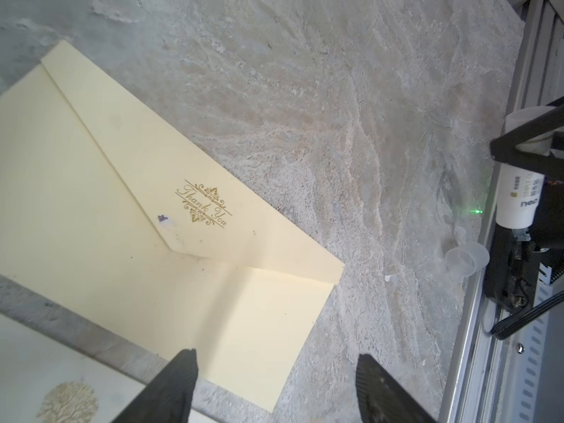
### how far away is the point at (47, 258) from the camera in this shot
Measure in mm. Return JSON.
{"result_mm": 120}

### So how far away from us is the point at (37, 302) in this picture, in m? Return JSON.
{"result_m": 0.118}

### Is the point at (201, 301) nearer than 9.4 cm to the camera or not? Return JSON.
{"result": false}

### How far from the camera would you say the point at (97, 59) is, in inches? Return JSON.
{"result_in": 5.6}

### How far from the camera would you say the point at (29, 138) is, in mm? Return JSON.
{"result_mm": 124}

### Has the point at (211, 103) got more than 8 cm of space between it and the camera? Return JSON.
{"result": true}

